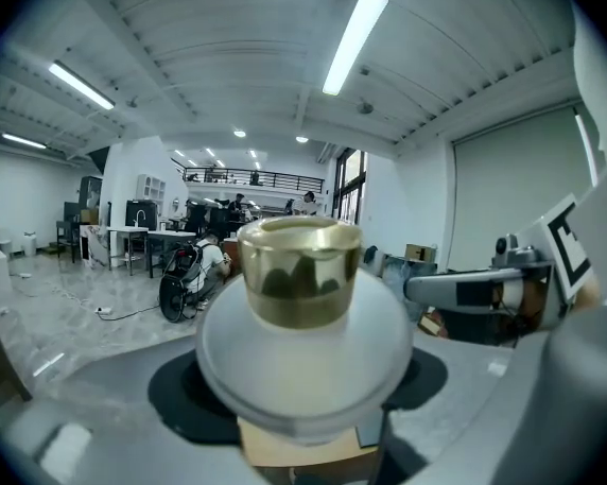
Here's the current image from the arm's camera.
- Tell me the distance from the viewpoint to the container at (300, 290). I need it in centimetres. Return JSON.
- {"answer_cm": 6.5}
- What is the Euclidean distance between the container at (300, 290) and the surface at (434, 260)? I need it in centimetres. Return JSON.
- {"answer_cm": 233.3}
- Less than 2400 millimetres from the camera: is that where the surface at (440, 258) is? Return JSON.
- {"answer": true}
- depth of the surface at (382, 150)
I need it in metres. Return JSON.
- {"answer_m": 2.450}
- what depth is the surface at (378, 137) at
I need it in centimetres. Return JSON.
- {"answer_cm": 239.3}
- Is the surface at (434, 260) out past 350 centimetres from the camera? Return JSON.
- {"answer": false}
